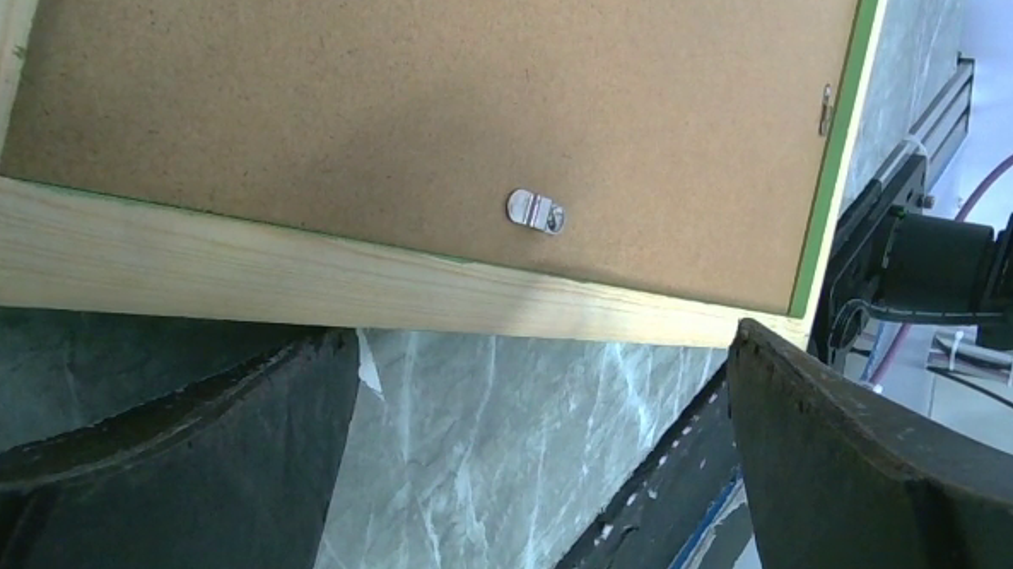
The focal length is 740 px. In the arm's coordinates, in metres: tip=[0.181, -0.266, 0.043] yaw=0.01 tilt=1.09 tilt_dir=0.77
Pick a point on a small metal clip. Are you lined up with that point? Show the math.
Small metal clip: at (533, 211)
Going straight down, the gripper lands at: (478, 312)
Gap right in the image ≈ 0.026 m
Gap up in the image ≈ 0.018 m
Image right, in the arm's axes = (cos(yaw), sin(yaw)) = (cos(0.01), sin(0.01)) = (1.000, 0.010)
Image up, in the arm's axes = (-sin(yaw), cos(yaw)) = (-0.010, 1.000)
Move = gap right × image right + gap up × image up = 0.026 × (1.000, 0.010) + 0.018 × (-0.010, 1.000) = (0.026, 0.018) m
Target = tip + move = (0.181, -0.266) + (0.026, 0.018) = (0.207, -0.248) m
Length of the move = √(0.026² + 0.018²) = 0.032 m
Lined up (within 0.02 m)? 0.032 ≥ 0.02, so no
